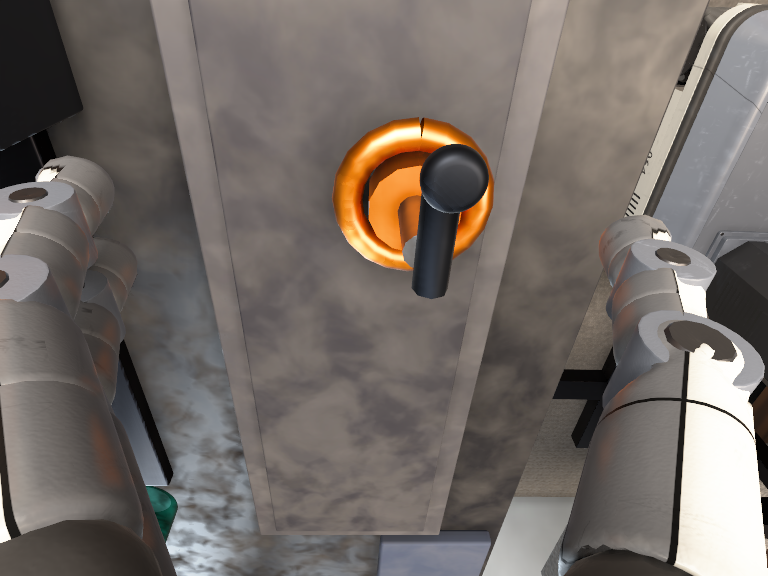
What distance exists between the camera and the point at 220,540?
54.1 centimetres

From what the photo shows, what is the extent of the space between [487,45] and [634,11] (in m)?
0.085

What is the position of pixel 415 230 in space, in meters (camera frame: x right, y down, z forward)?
(0.014, -0.025, 0.195)

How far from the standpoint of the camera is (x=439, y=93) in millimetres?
234

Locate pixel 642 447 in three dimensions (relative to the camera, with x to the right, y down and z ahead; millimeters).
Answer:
(36, 22, 62)

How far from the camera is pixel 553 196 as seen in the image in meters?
0.294

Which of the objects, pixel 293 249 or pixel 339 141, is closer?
pixel 339 141

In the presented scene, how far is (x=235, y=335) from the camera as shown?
33.2 cm

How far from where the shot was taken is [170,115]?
0.851 feet

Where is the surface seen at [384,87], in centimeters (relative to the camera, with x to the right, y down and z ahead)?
(0.0, -10.2, 23.1)

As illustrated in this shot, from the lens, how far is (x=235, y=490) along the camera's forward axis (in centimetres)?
48.1

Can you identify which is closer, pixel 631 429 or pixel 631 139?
pixel 631 429

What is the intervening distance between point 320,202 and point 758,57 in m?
0.833

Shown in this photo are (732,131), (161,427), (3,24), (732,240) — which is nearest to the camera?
(3,24)

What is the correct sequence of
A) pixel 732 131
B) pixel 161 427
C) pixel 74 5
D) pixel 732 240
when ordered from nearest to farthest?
pixel 74 5
pixel 161 427
pixel 732 131
pixel 732 240

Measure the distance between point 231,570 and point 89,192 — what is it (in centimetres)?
63.2

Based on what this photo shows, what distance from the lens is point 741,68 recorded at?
73.5 cm

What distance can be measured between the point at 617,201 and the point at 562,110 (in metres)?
0.076

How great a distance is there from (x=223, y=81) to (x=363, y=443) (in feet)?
0.997

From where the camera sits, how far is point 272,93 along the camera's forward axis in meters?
0.232

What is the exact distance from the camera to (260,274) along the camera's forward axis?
0.295 m

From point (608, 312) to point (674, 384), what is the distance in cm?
4.9

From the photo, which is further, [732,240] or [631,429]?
[732,240]
